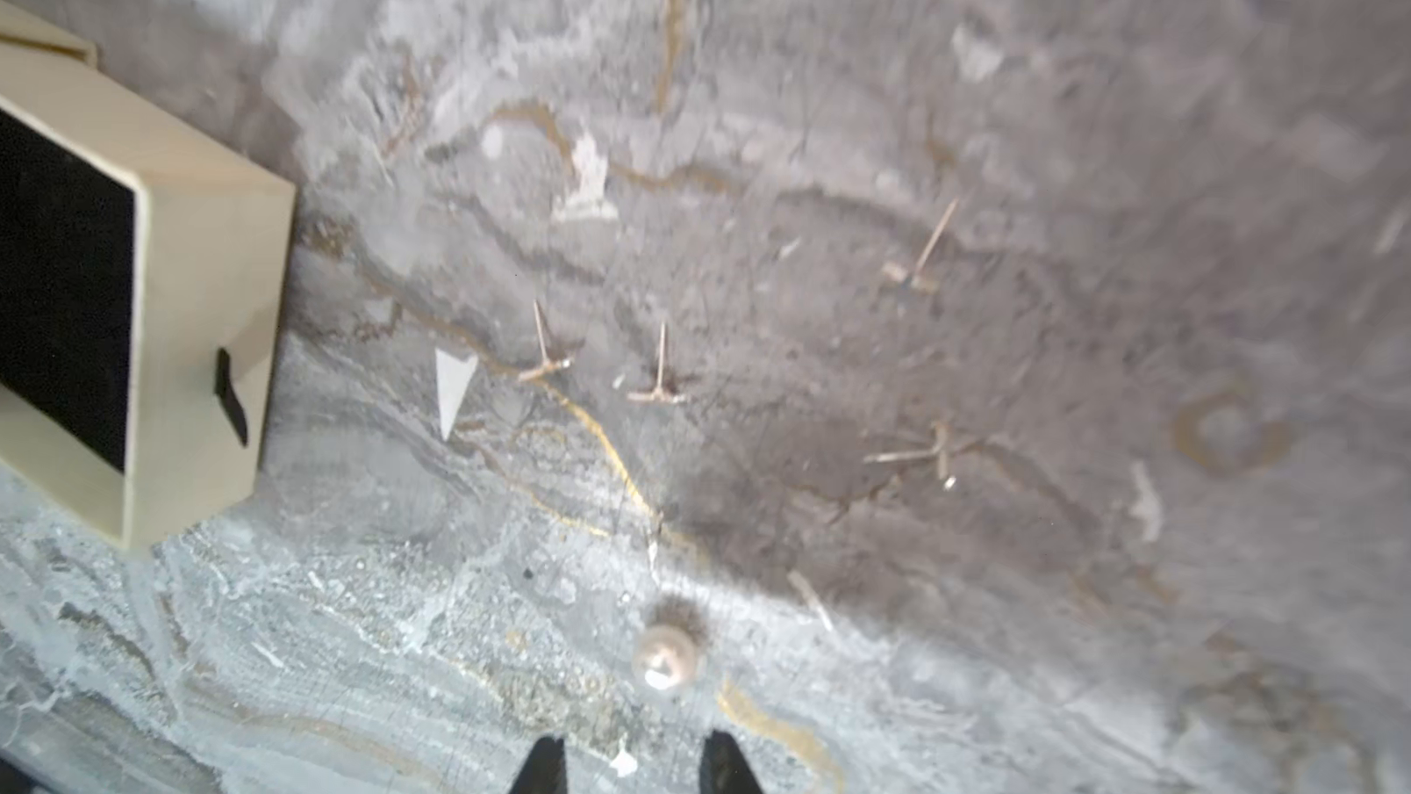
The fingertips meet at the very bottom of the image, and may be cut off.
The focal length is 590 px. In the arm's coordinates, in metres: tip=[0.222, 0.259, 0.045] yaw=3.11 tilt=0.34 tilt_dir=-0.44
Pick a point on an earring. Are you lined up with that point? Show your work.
Earring: pixel (666, 655)
Going straight down, the gripper lands at: (693, 636)
Error right in the image ~ -0.006 m
Error up in the image ~ -0.006 m
Image right, in the arm's axes = (cos(yaw), sin(yaw)) = (cos(3.11), sin(3.11)) = (-1.000, 0.032)
Image up, in the arm's axes = (-sin(yaw), cos(yaw)) = (-0.032, -1.000)
Move = error right * image right + error up * image up = -0.006 * (-1.000, 0.032) + (-0.006) * (-0.032, -1.000) = (0.006, 0.006) m
New position = tip + move = (0.222, 0.259) + (0.006, 0.006) = (0.228, 0.265) m
Length of the move = sqrt(0.006**2 + 0.006**2) = 0.008 m
Lined up (within 0.02 m)? 0.008 < 0.02, so yes
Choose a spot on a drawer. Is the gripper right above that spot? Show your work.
Drawer: pixel (205, 326)
Going straight down, the gripper lands at: (693, 636)
Error right in the image ~ -0.093 m
Error up in the image ~ 0.059 m
Image right, in the arm's axes = (cos(yaw), sin(yaw)) = (cos(3.11), sin(3.11)) = (-1.000, 0.032)
Image up, in the arm's axes = (-sin(yaw), cos(yaw)) = (-0.032, -1.000)
Move = error right * image right + error up * image up = -0.093 * (-1.000, 0.032) + 0.059 * (-0.032, -1.000) = (0.091, -0.062) m
New position = tip + move = (0.222, 0.259) + (0.091, -0.062) = (0.313, 0.197) m
Length of the move = sqrt(0.091**2 + (-0.062)**2) = 0.110 m
Lined up (within 0.02 m)? 0.110 >= 0.02, so no
